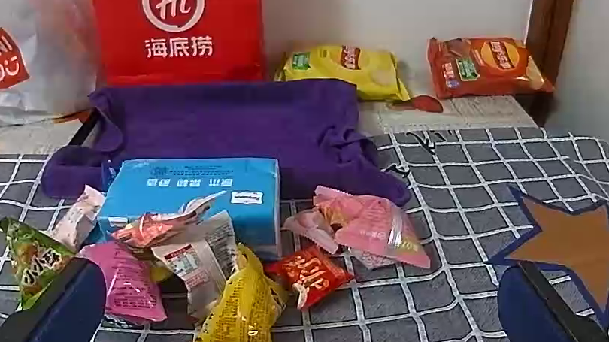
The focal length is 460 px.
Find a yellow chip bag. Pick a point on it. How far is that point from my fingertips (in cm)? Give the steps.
Where the fingertips would meet: at (307, 258), depth: about 12.9 cm
Yellow chip bag: at (370, 71), depth: about 66.4 cm
Ahead = object depth - fingertip depth = 66.4 - 12.9 = 53.5 cm
Right of the fingertips: about 9.6 cm
Down from the fingertips: about -12.1 cm
Straight-line distance = sqrt(ahead^2 + right^2 + down^2) = sqrt(53.5^2 + 9.6^2 + (-12.1)^2) = 55.7 cm
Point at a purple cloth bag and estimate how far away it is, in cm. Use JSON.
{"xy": [295, 122], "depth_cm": 58.9}
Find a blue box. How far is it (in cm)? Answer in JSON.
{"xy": [144, 183], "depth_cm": 39.8}
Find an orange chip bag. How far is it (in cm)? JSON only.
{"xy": [487, 65], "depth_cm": 67.8}
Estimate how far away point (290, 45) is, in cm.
73.2
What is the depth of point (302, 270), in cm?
36.4
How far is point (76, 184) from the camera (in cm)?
45.4
